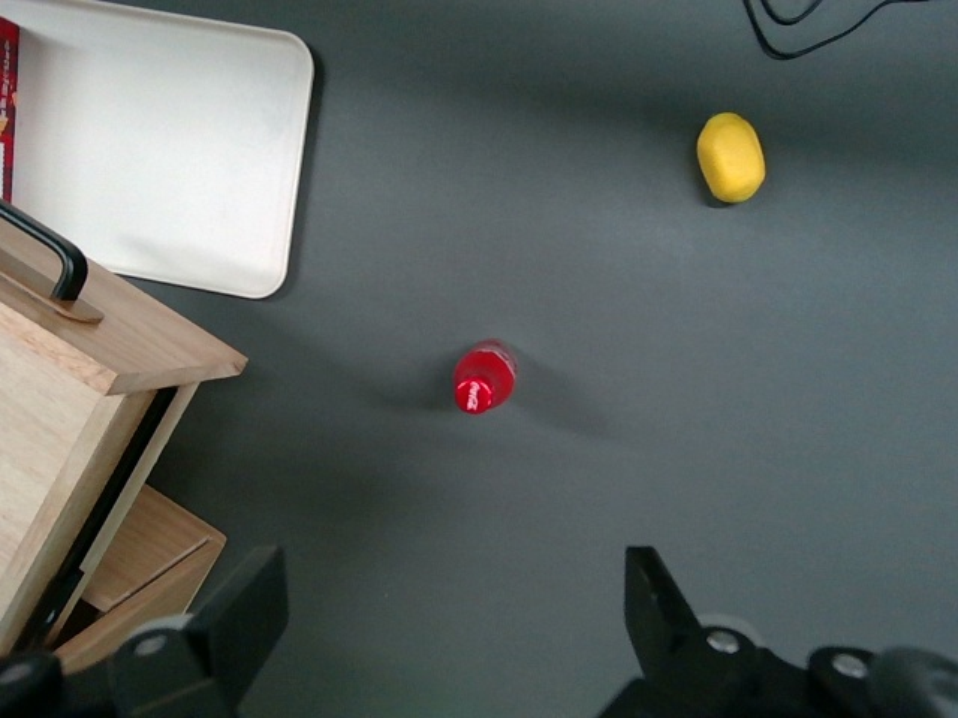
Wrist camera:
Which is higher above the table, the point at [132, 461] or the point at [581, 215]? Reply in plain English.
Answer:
The one that's higher is the point at [132, 461].
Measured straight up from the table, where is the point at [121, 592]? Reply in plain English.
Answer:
Measured up from the table, the point at [121, 592] is at 155 millimetres.
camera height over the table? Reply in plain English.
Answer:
The lens's height over the table is 600 millimetres.
